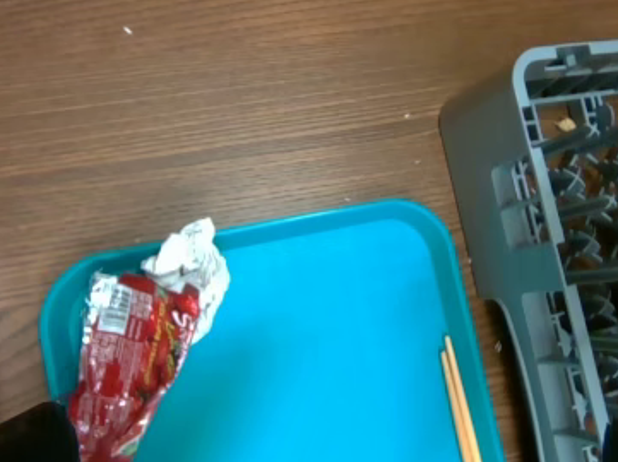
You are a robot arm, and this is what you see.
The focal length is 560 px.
For moving the teal tray located at (298, 452) to the red snack wrapper located at (142, 319), state the direction in the image: up or down.
[a] up [b] down
a
If the goal is clearance from the red snack wrapper located at (142, 319), is the correct sideways move for the gripper right or left?
[a] left [b] right
b
Tell me: right or left, which direction moves the gripper away from the teal tray located at (298, 452)?
[a] left [b] right
b
would the gripper's fingertips end up short of the red snack wrapper located at (142, 319) after going 10 centimeters forward?
[a] Yes [b] No
a
do the fingertips undershoot the teal tray located at (298, 452) when the gripper goes 10 centimeters forward?
[a] No [b] Yes
b
